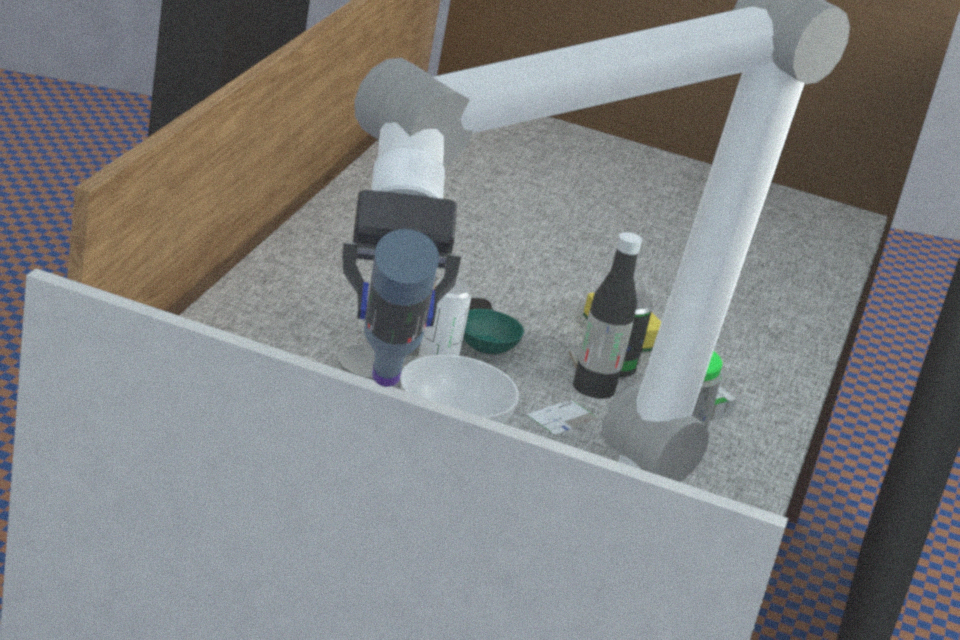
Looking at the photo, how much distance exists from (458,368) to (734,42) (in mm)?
648

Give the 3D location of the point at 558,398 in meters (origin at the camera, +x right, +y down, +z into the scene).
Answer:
(0.106, 0.106, 2.497)

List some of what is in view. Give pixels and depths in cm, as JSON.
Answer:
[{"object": "bowl", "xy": [462, 385], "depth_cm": 243.0}]

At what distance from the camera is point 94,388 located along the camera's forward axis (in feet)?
6.85

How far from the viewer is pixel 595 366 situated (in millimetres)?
2493

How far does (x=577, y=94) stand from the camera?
1962mm

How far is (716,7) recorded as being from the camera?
3.21 meters

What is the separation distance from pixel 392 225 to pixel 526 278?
957 millimetres

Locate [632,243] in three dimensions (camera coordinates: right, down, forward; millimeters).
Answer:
(199, -100, 2421)

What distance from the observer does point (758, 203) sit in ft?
6.85

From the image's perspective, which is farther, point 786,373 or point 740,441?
point 786,373

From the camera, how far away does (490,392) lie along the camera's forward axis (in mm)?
2418

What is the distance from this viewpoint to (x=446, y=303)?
241.6 cm

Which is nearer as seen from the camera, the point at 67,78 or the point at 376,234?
the point at 376,234

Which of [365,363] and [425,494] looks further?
[365,363]

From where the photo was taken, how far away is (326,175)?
10.033ft

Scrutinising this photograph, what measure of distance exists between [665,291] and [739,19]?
2.940 feet

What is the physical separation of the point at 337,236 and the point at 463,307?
1.438ft
